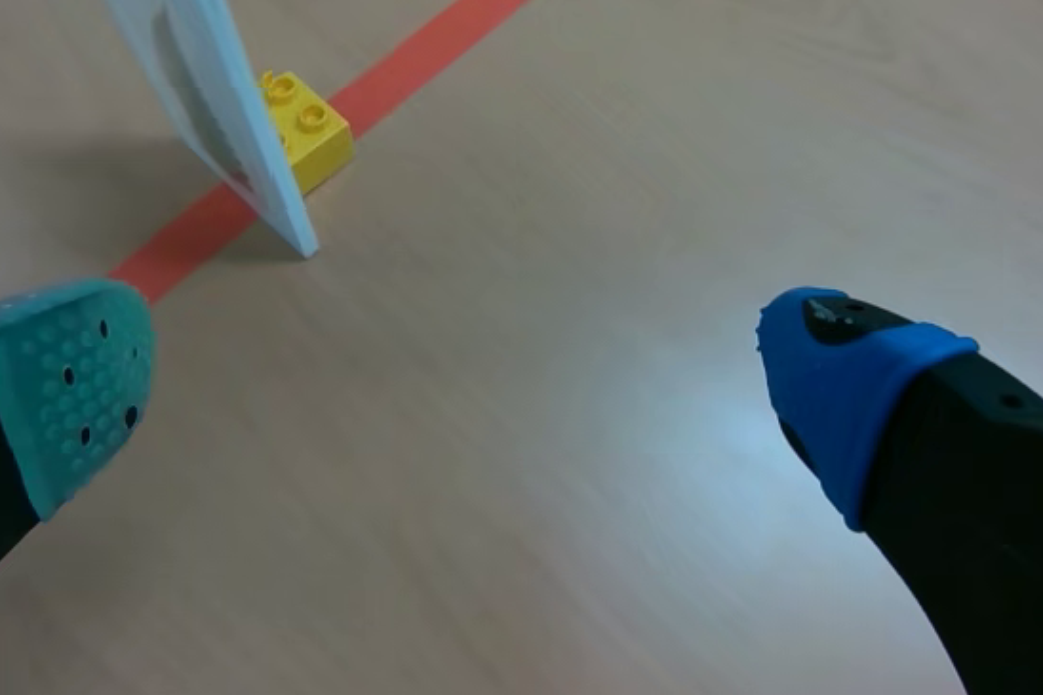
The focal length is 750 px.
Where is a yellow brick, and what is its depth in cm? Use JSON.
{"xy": [314, 134], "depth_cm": 24.1}
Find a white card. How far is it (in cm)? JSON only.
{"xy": [166, 0], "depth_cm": 16.1}
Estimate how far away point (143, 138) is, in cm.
26.3
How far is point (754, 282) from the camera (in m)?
0.247
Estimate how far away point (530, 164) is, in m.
0.262
